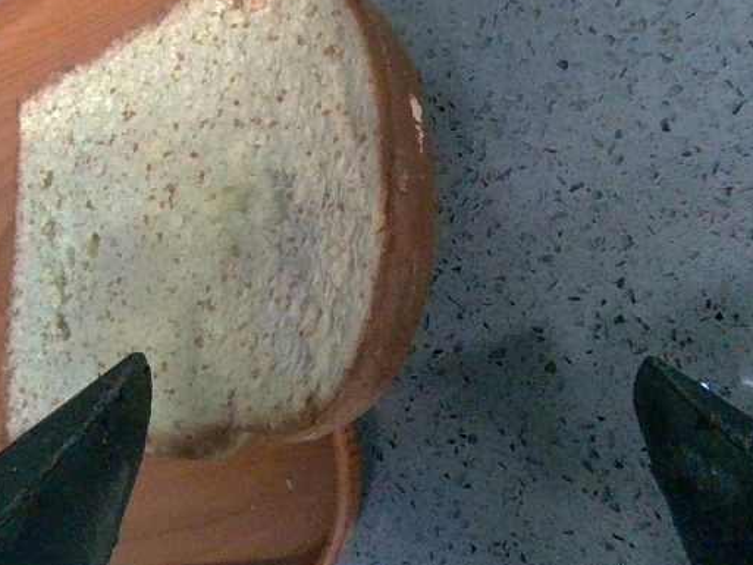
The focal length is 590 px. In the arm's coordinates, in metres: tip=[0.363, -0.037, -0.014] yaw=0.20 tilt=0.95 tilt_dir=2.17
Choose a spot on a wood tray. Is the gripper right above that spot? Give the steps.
Wood tray: pixel (262, 517)
Where the gripper would land: (415, 378)
Error right in the picture ≈ -0.054 m
Error up in the picture ≈ -0.031 m
Picture right, in the arm's axes = (cos(yaw), sin(yaw)) = (cos(0.20), sin(0.20)) = (0.980, 0.199)
Picture up, in the arm's axes = (-sin(yaw), cos(yaw)) = (-0.199, 0.980)
Move = error right × picture right + error up × picture up = -0.054 × (0.980, 0.199) + (-0.031) × (-0.199, 0.980) = (-0.047, -0.041) m
Target = tip + move = (0.363, -0.037) + (-0.047, -0.041) = (0.316, -0.078) m
Length of the move = √((-0.047)² + (-0.041)²) = 0.062 m
Lined up (within 0.02 m)? 0.062 ≥ 0.02, so no
